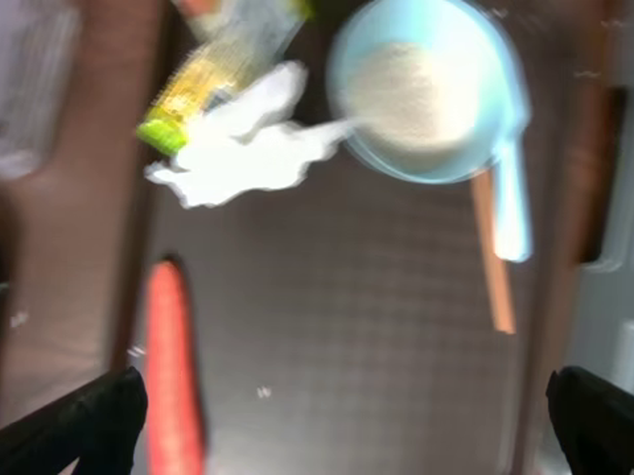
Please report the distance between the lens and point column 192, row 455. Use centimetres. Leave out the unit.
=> 25.4
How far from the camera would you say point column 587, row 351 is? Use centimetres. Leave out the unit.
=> 29.5
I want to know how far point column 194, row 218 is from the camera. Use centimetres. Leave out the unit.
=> 27.9
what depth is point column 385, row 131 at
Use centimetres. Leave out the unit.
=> 28.9
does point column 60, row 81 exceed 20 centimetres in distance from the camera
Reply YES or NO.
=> YES
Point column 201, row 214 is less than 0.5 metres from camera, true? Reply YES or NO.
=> YES
